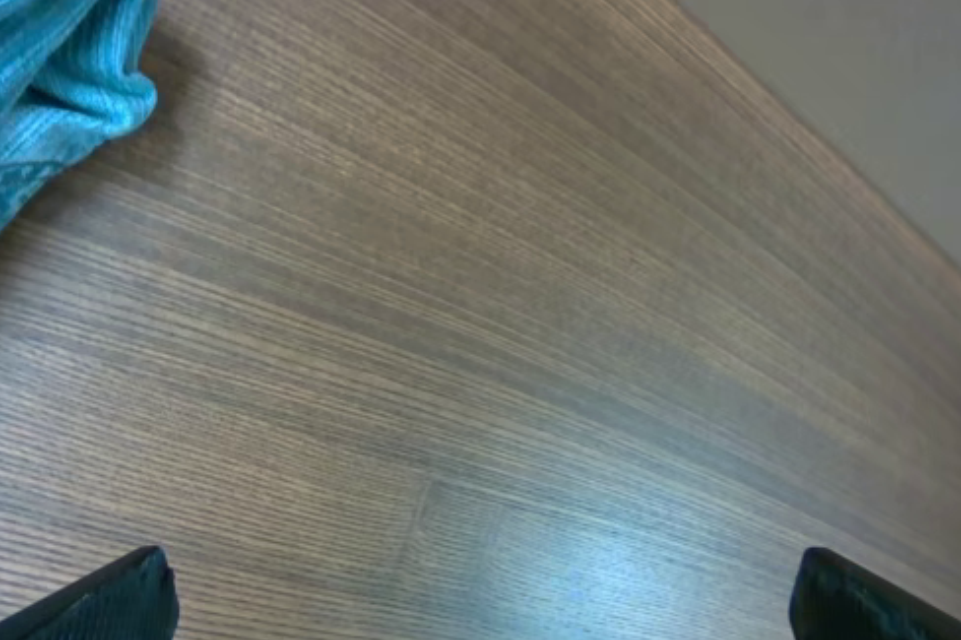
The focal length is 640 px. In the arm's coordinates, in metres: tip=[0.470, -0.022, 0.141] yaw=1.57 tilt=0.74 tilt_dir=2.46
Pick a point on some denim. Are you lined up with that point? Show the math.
Denim: at (0, 79)
Going straight down, the gripper lands at: (271, 481)
Error right in the image: about -0.079 m
Error up in the image: about 0.105 m
Image right, in the arm's axes = (cos(yaw), sin(yaw)) = (cos(1.57), sin(1.57)) = (0.001, 1.000)
Image up, in the arm's axes = (-sin(yaw), cos(yaw)) = (-1.000, 0.001)
Move = error right * image right + error up * image up = -0.079 * (0.001, 1.000) + 0.105 * (-1.000, 0.001) = (-0.105, -0.079) m
New position = tip + move = (0.470, -0.022) + (-0.105, -0.079) = (0.365, -0.101) m
Distance to move = sqrt((-0.105)^2 + (-0.079)^2) = 0.131 m
Lined up (within 0.02 m)? 0.131 >= 0.02, so no
